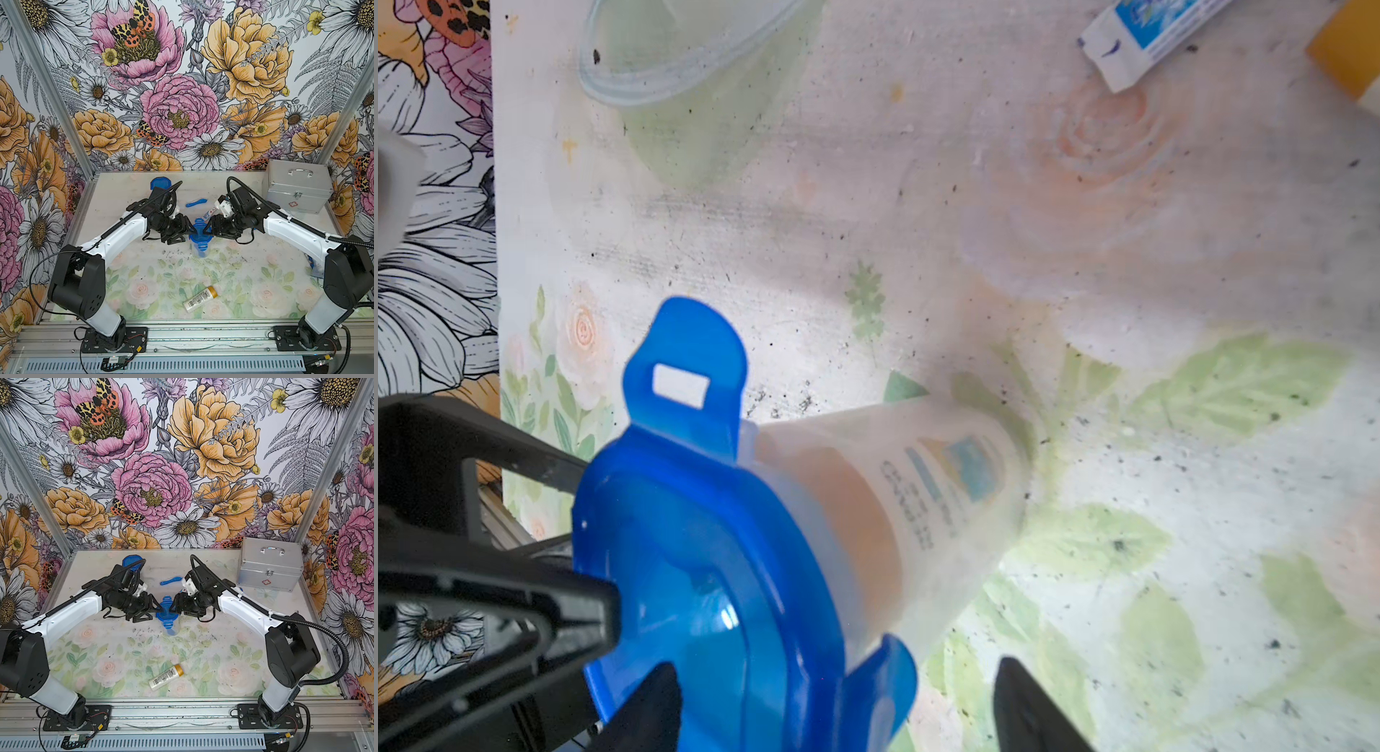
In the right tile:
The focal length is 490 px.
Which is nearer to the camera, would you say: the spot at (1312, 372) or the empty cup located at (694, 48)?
spot at (1312, 372)
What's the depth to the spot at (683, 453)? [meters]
0.098
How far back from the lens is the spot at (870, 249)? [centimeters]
23.6
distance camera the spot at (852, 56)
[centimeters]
23.2
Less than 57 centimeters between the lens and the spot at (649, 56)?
yes
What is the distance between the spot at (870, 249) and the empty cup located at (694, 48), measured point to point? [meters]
0.169
